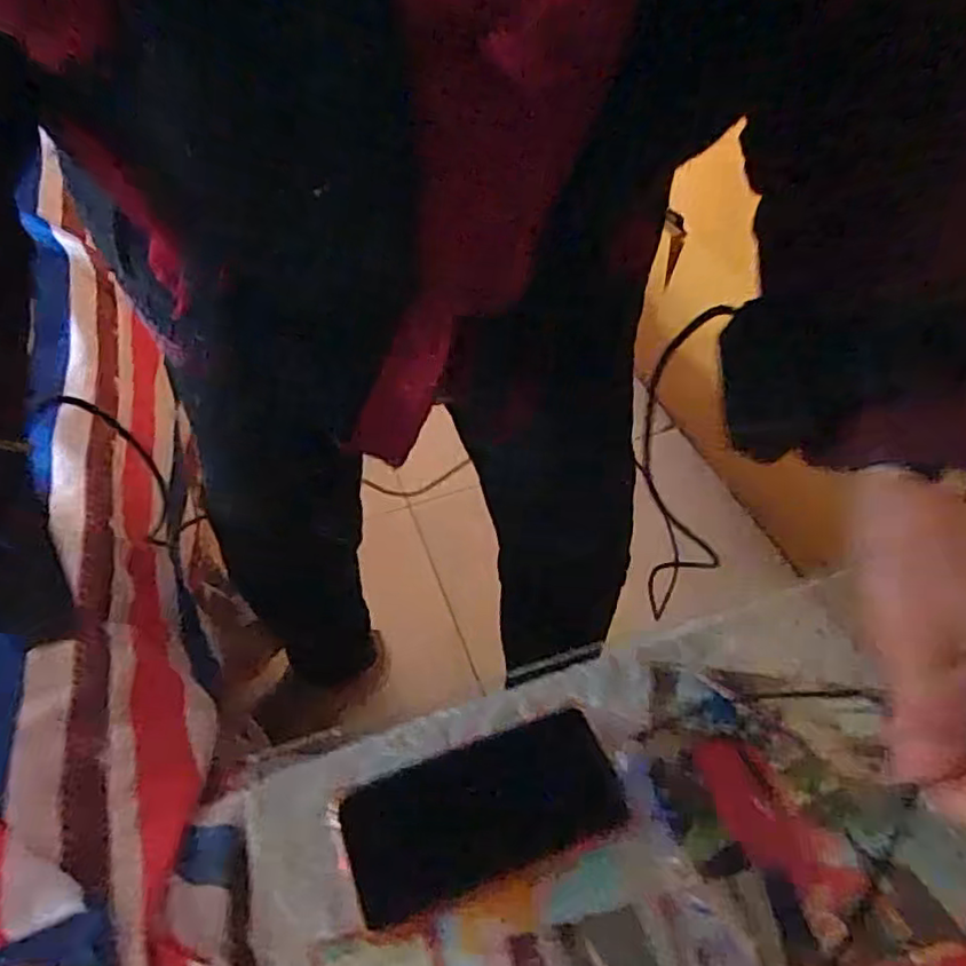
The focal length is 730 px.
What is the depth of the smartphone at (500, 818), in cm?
40.6
